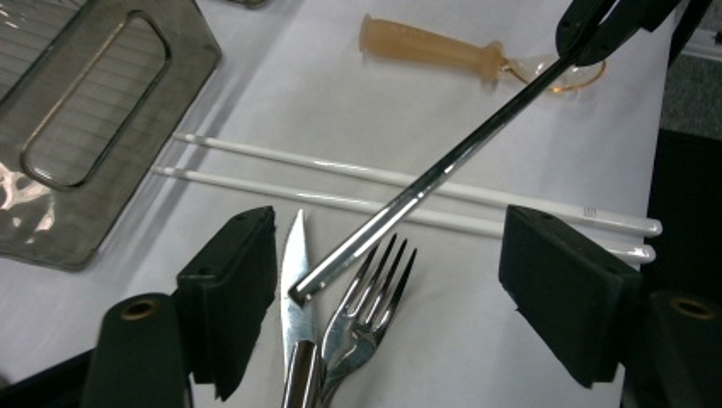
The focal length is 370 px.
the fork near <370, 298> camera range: 17 cm.
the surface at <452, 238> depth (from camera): 18 cm.
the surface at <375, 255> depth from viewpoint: 18 cm.
